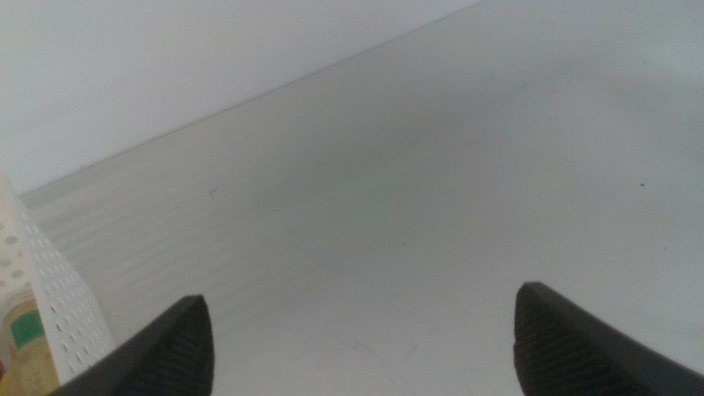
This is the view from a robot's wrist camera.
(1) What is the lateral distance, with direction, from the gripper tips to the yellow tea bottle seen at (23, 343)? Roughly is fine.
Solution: 236 millimeters left, more or less.
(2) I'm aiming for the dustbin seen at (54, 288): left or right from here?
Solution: Hmm, left.
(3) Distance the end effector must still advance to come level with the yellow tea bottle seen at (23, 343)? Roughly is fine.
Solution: Estimated 192 millimeters.
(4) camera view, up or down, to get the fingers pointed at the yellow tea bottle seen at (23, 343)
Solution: Move down in the image.
